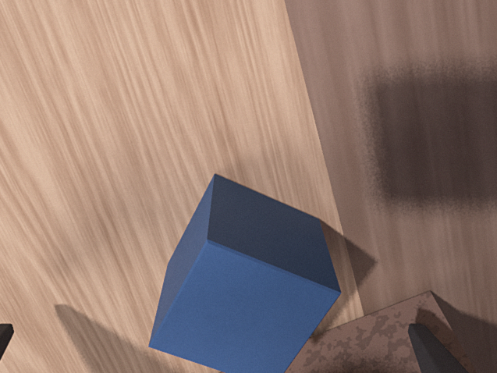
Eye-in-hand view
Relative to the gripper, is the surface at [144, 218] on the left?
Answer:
Yes.
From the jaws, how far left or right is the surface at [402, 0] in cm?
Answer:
Right 4.8 cm.
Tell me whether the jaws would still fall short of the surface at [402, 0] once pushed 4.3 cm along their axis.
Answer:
No.
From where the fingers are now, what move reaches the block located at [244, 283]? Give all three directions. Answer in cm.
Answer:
Right 0.9 cm, up 2.7 cm, back 1.5 cm.
